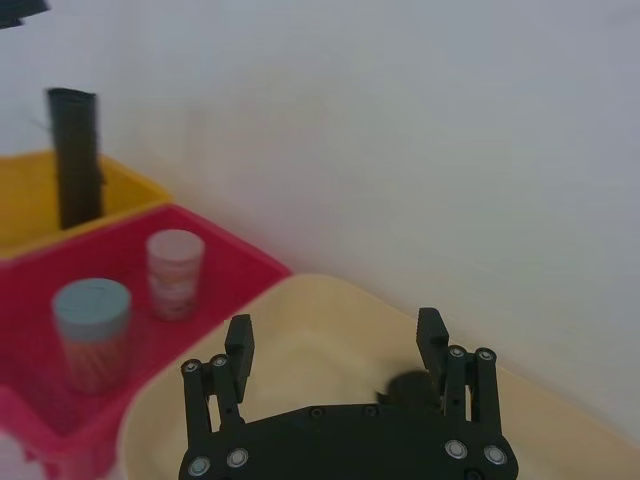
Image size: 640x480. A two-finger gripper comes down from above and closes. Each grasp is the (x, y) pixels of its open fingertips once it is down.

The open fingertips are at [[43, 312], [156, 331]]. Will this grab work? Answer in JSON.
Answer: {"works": true}

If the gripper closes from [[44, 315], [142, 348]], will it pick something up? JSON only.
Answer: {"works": true}

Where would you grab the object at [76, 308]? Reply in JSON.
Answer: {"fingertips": [[39, 338], [145, 321]]}

